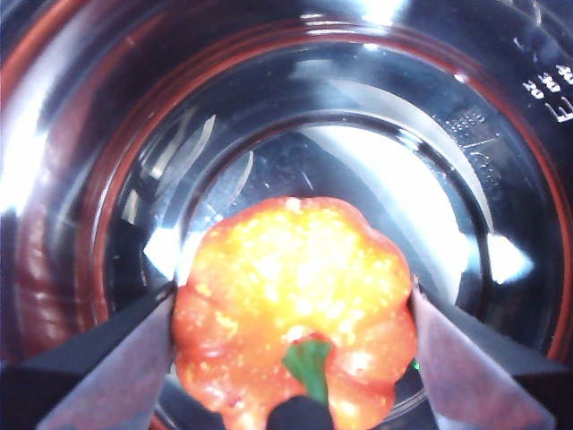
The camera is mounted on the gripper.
The gap from the gripper tips to the small squat orange-red pumpkin is around 3 centimetres.
